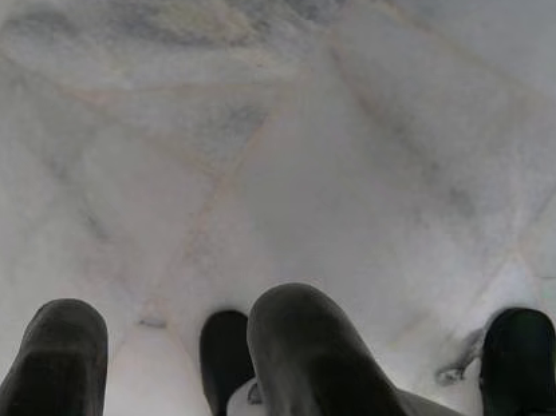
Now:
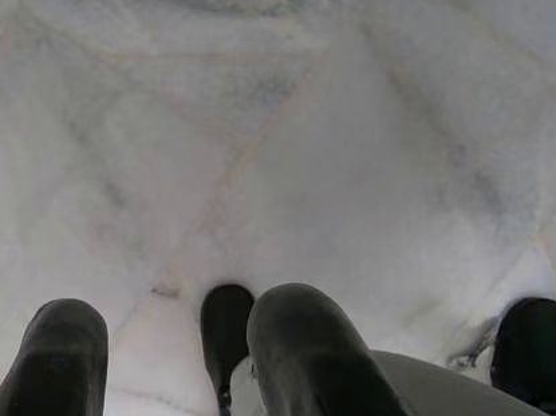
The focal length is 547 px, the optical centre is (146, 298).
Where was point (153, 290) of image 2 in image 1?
[141, 322]
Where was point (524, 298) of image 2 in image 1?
[508, 309]
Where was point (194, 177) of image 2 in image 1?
[175, 207]
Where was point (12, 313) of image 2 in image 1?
[3, 352]
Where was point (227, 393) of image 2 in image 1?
out of view
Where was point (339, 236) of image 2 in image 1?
[321, 257]
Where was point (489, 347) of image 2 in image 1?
[476, 359]
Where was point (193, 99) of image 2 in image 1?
[169, 131]
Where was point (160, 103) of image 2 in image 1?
[136, 137]
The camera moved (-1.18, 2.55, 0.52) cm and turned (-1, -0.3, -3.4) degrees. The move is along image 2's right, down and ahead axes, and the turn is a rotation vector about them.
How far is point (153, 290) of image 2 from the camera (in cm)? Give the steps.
Match in image 1: (141, 322)
Lens distortion: small
Without the rotation = (141, 322) rotated by (1, 0.3, 3.4) degrees = (143, 312)
Shift in y = 312 − 290 = 22 px
Pixels from centre = 312 − 298 = 14 px
Depth = (focal length × move down − pixels from centre × move ahead) ÷ shift = (547 × 2.55 − 14 × 0.52) ÷ 22 = (1394.85 − 7.28) ÷ 22 = 1387.57 ÷ 22 = 63.1 cm
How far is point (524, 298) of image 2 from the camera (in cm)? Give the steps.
Match in image 1: (508, 309)
Lens distortion: small
Without the rotation = (508, 309) rotated by (1, 0.3, 3.4) degrees = (511, 321)
Shift in y = 321 − 298 = 23 px
Pixels from centre = 321 − 298 = 23 px
Depth = (focal length × move down − pixels from centre × move ahead) ÷ shift = (547 × 2.55 − 23 × 0.52) ÷ 23 = (1394.85 − 11.96) ÷ 23 = 1382.89 ÷ 23 = 60.1 cm
